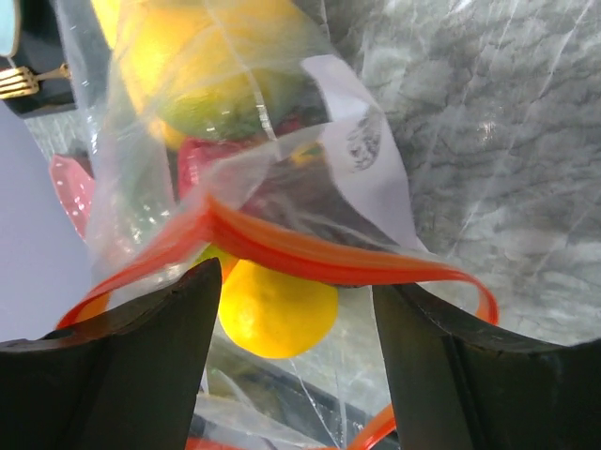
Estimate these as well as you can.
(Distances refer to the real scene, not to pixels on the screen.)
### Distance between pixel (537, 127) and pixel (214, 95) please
approx. 4.8 inches

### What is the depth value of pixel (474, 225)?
approx. 6.7 inches

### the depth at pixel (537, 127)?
approx. 5.3 inches

